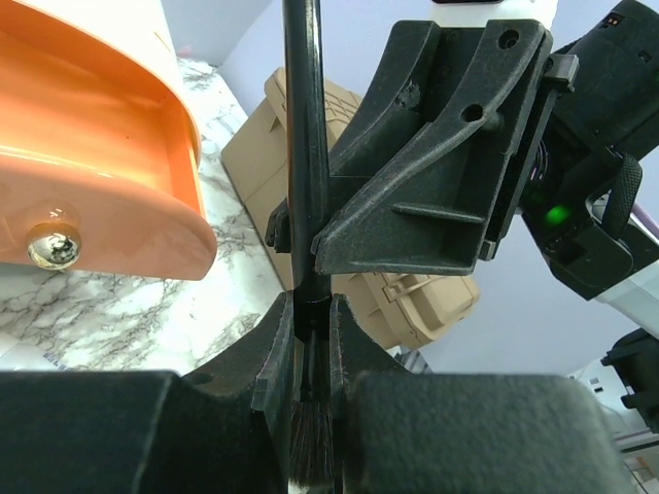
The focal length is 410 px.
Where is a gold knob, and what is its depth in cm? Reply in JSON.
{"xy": [54, 242], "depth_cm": 18.8}
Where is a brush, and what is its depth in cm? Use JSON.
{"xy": [310, 467], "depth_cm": 11.7}
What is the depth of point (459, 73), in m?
0.17
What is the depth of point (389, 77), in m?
0.17
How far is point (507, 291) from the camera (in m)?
0.73
